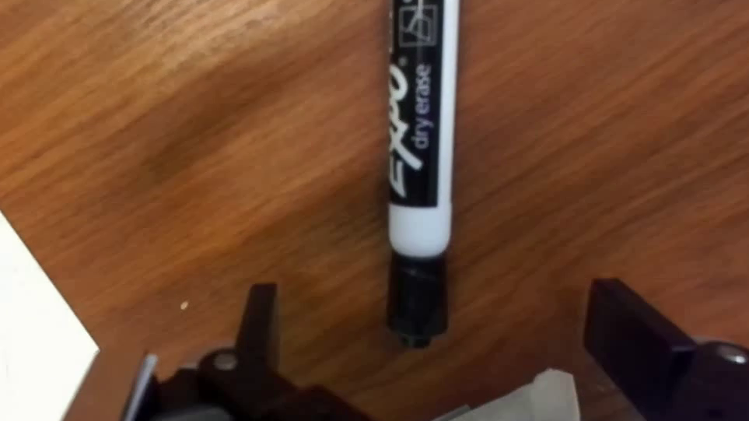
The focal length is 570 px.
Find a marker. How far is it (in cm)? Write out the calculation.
Position in the image: (421, 149)
Edge pixels: (389, 150), (453, 151)
Apparent size = sqrt((453 - 389)**2 + (151 - 150)**2) = 64 px
Physical size ~ 1.7 cm
Depth = focal length * physical size / apparent size = 570 * 1.7 / 64 = 15.1 cm
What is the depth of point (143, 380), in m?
0.10
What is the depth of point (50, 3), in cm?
15.6
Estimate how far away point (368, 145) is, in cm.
16.1
